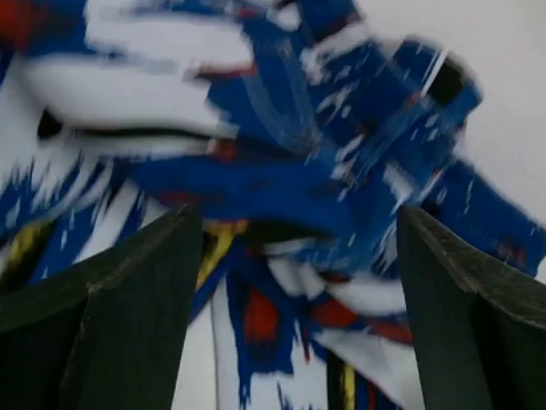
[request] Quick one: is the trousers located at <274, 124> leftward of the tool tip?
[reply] yep
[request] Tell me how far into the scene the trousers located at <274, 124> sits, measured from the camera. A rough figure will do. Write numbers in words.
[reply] two hundred sixty-seven millimetres
